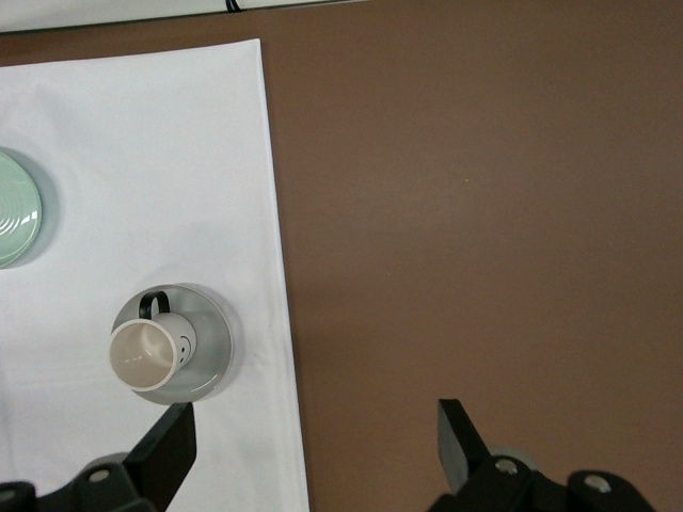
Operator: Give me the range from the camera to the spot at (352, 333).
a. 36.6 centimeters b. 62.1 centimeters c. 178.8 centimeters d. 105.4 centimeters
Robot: b.
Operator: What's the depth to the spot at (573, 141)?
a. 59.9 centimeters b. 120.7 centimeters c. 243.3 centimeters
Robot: a.
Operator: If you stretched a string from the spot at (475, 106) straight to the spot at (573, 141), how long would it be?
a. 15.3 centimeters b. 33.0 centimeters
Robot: a.
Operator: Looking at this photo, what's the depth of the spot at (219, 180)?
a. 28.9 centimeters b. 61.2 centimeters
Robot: b.
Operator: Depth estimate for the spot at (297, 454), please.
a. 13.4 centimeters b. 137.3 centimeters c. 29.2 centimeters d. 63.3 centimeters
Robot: d.
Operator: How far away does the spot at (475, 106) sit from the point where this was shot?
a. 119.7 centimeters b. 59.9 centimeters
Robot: b.
